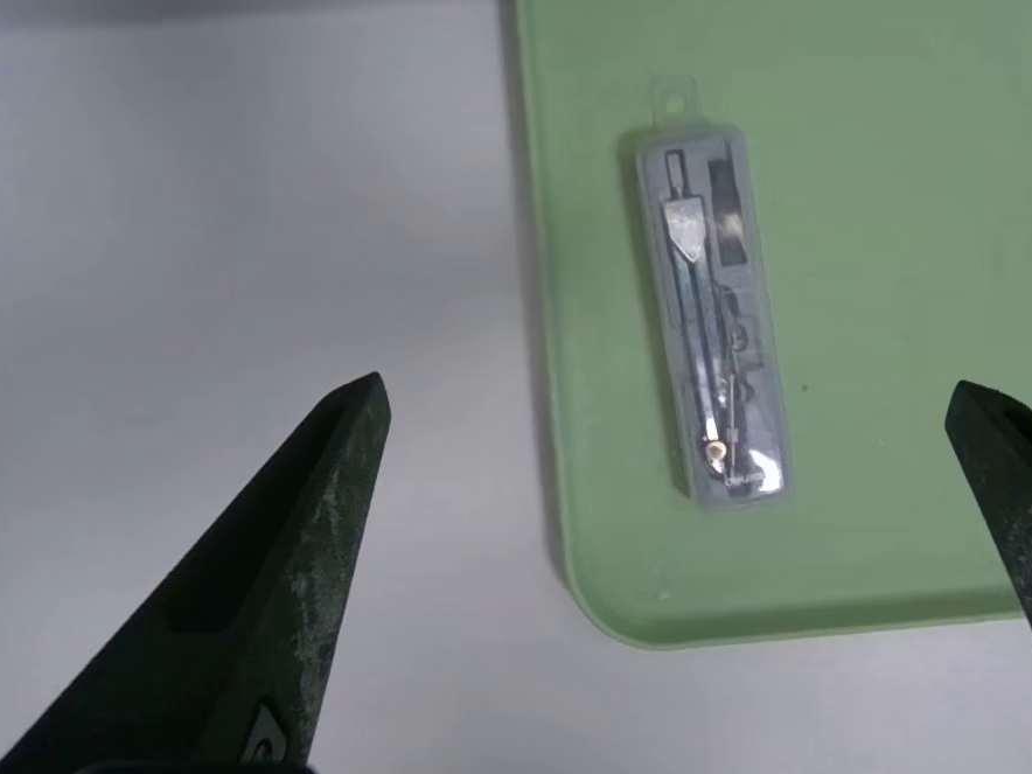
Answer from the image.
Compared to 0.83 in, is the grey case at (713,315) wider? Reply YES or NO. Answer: YES
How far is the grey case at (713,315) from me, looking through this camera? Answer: About 25 cm from the camera.
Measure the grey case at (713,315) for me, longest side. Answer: 12 cm, roughly.
